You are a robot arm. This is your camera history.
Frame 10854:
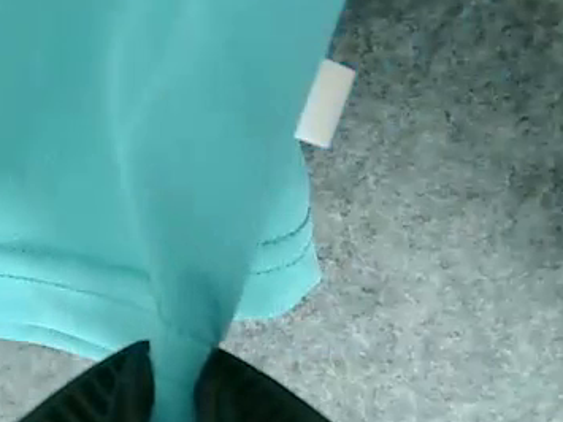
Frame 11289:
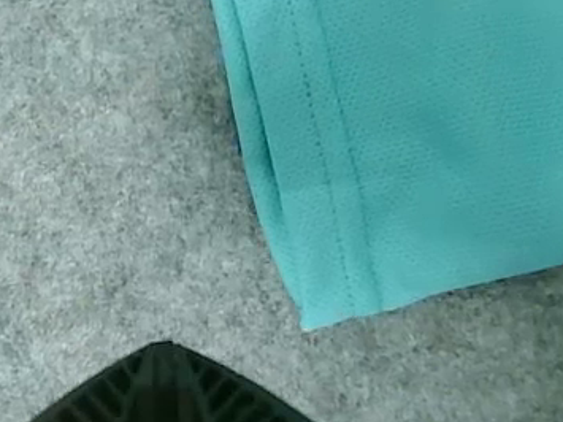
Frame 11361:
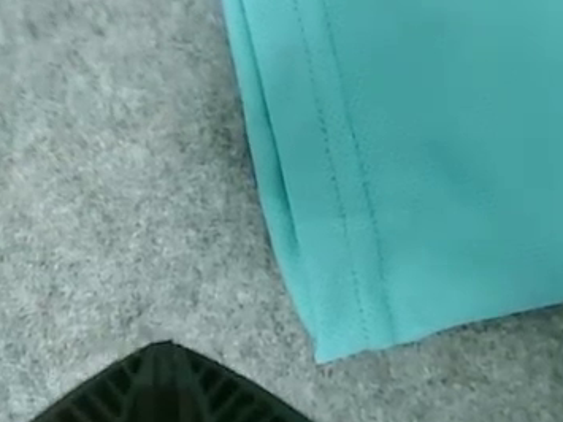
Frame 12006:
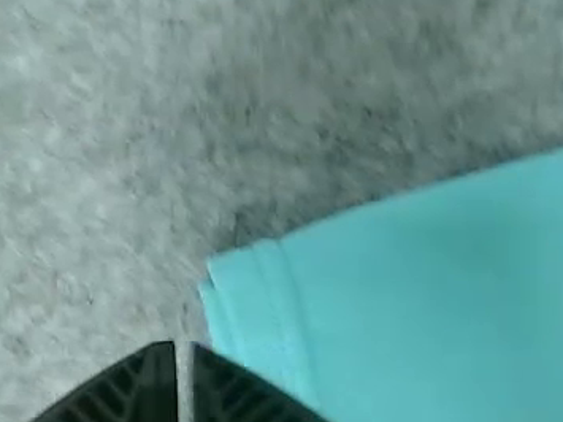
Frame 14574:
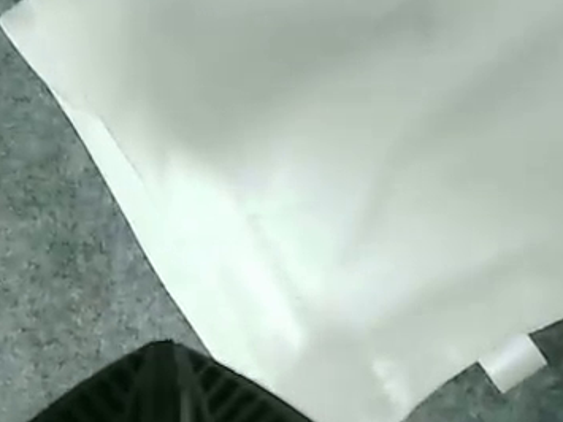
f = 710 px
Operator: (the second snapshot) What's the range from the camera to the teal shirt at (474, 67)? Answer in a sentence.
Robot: Measured from the camera, the teal shirt at (474, 67) is 17.5 centimeters away.
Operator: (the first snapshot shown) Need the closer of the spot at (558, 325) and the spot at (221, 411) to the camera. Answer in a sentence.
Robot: In the comparison between the spot at (558, 325) and the spot at (221, 411), the closer to the camera is the spot at (221, 411).
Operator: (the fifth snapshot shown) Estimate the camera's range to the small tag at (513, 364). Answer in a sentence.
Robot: From the look of it, the small tag at (513, 364) is 19.9 centimeters from the camera.
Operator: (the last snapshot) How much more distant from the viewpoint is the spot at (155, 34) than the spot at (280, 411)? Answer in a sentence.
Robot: Taking the spot at (280, 411) as the reference, the spot at (155, 34) is farther away by 5.8 centimeters.
